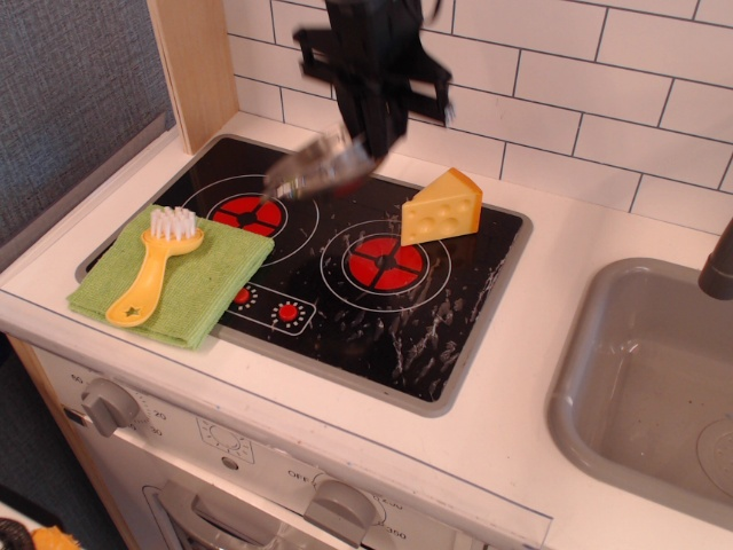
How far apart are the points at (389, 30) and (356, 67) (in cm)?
2.7
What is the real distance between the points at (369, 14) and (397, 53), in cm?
3.9
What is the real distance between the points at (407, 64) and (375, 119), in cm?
3.9
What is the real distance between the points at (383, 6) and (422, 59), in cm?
3.7
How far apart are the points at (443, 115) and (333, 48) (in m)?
0.074
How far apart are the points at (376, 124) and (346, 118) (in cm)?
2.4
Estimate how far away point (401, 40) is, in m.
0.382
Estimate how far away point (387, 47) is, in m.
0.374
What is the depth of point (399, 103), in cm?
39.4
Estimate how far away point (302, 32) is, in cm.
40.6
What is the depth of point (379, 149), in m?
0.424
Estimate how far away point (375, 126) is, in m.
0.408
